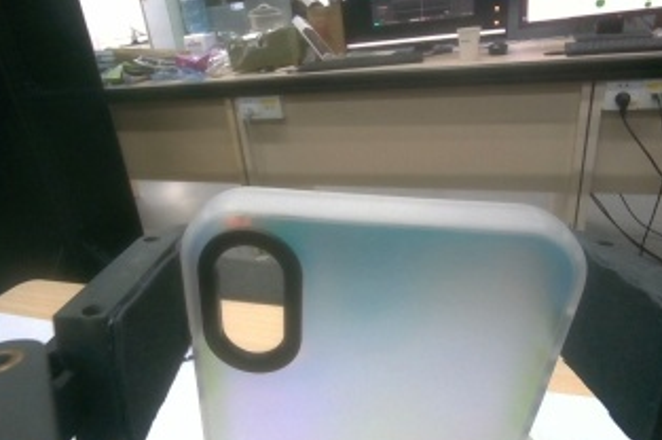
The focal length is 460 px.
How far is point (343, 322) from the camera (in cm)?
8.0
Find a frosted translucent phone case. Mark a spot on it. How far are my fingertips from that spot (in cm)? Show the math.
Where the fingertips would meet: at (364, 245), depth ~ 11.2 cm
Frosted translucent phone case: at (400, 388), depth ~ 8.6 cm
Forward = object depth - fingertip depth = 8.6 - 11.2 = -2.6 cm
Right of the fingertips ~ 0.5 cm
Down from the fingertips ~ 2.5 cm
Total distance = sqrt(forward**2 + right**2 + down**2) = sqrt((-2.6)**2 + 0.5**2 + 2.5**2) = 3.6 cm
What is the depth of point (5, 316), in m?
0.534
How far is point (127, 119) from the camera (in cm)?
188.5
